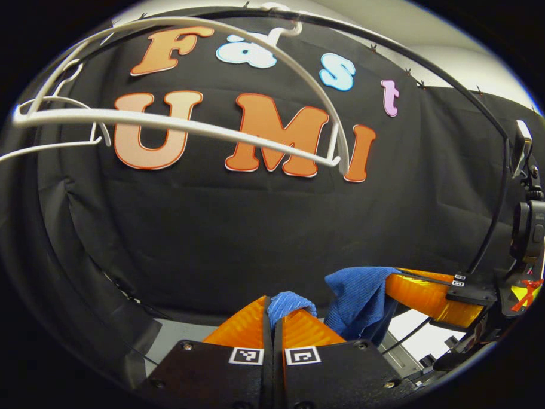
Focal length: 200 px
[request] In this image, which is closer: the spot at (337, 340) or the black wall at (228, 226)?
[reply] the spot at (337, 340)
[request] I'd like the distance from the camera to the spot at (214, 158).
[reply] 61.1 centimetres
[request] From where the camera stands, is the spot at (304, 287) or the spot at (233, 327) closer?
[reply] the spot at (233, 327)
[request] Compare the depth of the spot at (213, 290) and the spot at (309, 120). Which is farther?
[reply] the spot at (213, 290)
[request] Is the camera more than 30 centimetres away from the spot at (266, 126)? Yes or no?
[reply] yes
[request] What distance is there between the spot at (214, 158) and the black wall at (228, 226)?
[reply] 28.6 centimetres
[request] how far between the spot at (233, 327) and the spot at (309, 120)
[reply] 74.2 centimetres
